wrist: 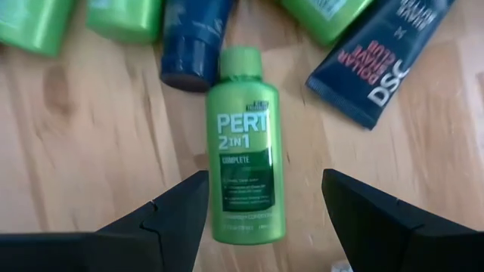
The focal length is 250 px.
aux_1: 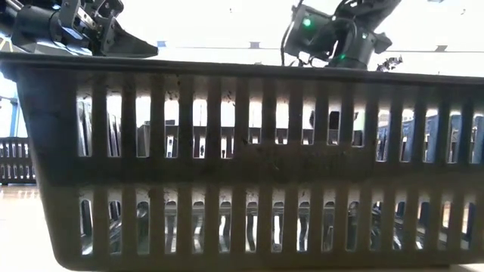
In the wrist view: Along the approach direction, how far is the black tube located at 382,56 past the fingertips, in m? 0.03 meters
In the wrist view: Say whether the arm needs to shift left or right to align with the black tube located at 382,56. right
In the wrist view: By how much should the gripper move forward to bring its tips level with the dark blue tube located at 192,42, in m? 0.03 meters
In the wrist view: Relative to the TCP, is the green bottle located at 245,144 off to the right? no
